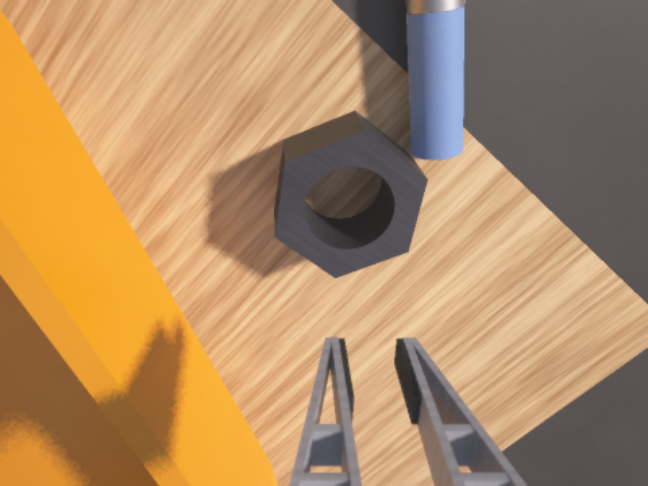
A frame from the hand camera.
how far away is point (531, 388) from the camera in this shot
No need to be exact. -> around 21 centimetres
The nut located at (363, 228) to point (286, 216), how far? No need to be exact. -> around 3 centimetres
Checking: how far is the battery located at (436, 77) from my camera right now? No need to be exact. -> around 14 centimetres
is the bin located at (46, 254) more distant from the lens than the nut located at (363, 228)
Write 1 for yes and 0 for no. -> 0
Need depth of point (492, 409) from the camera. No need to be exact. -> around 22 centimetres
